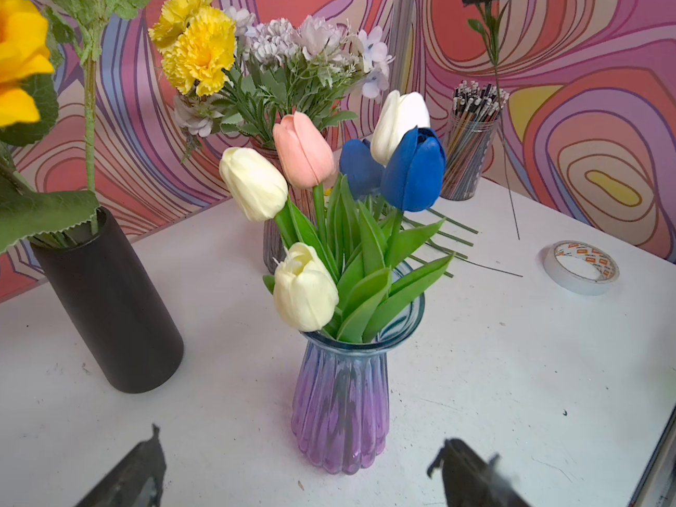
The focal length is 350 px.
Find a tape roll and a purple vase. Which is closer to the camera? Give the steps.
Tape roll: at (582, 266), depth ≈ 53.9 cm
Purple vase: at (342, 388), depth ≈ 27.8 cm
Compare the depths: 27.8 < 53.9
Answer: purple vase
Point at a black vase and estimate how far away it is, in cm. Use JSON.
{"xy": [96, 273], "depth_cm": 32.2}
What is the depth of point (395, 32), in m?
0.83
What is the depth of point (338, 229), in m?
0.26
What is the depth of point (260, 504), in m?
0.35
